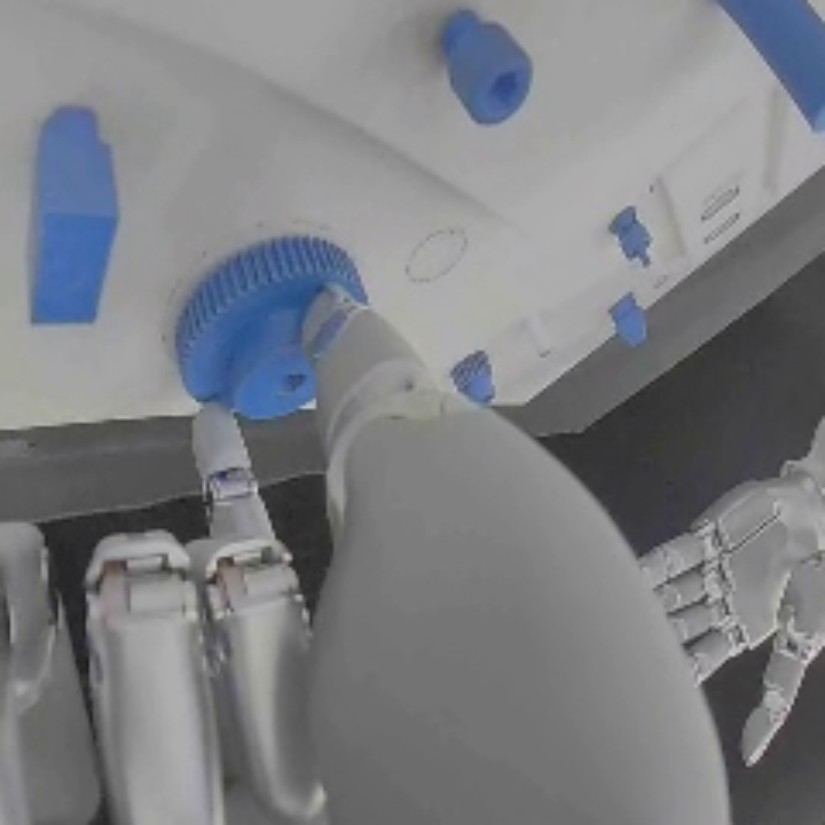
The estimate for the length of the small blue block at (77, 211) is thirty-three millimetres.
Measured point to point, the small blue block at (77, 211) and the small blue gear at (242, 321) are seventy millimetres apart.
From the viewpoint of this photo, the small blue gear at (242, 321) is one hundred twenty-seven millimetres away.
